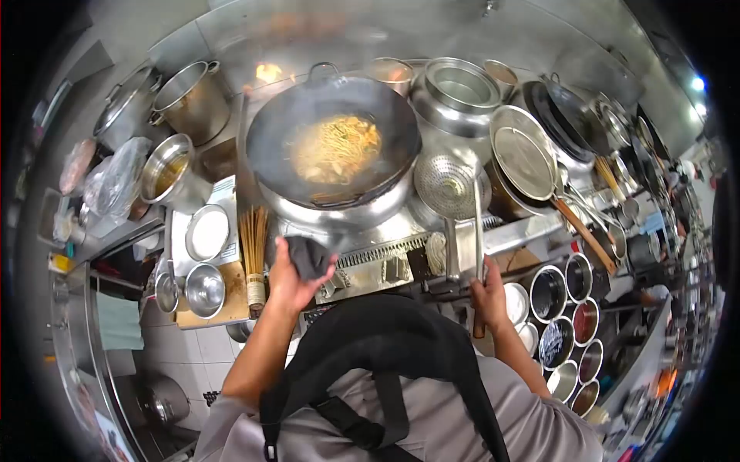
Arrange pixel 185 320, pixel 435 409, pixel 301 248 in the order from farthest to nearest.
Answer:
1. pixel 185 320
2. pixel 301 248
3. pixel 435 409

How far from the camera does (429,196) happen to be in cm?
67.0

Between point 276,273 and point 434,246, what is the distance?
36.9 centimetres

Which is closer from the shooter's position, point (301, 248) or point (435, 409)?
point (435, 409)

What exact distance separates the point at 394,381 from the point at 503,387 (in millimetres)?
128

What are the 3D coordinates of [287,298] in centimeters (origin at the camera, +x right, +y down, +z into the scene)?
(-13.7, 11.3, 36.8)

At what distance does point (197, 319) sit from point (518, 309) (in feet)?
3.01

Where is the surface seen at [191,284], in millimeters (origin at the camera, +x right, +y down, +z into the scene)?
(-509, 152, 518)

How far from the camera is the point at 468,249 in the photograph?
22.93 inches

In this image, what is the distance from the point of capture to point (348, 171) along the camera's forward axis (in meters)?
0.59

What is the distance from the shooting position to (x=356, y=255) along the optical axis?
2.205 ft

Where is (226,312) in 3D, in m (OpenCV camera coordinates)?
(-0.405, 0.229, 0.548)

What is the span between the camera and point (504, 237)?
0.65m

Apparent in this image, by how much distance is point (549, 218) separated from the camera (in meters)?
0.65

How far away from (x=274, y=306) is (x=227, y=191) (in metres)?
0.48

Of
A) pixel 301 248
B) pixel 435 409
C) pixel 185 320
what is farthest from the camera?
pixel 185 320

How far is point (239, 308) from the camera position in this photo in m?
0.55

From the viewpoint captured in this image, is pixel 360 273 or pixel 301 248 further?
pixel 360 273

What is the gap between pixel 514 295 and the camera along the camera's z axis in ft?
1.78

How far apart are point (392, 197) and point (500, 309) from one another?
0.41 metres

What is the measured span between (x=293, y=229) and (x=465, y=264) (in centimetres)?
49.8

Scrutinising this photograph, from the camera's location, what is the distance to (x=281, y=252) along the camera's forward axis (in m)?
0.39

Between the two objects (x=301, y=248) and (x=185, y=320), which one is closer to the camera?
(x=301, y=248)
